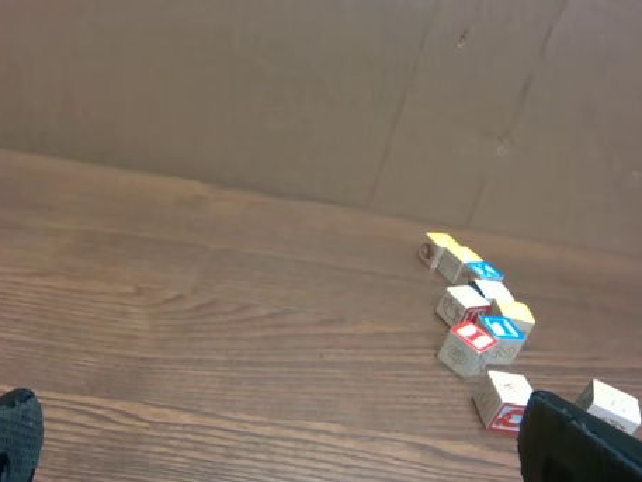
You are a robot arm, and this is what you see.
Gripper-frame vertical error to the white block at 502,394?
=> 0.155 m down
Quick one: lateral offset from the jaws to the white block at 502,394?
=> 0.160 m right
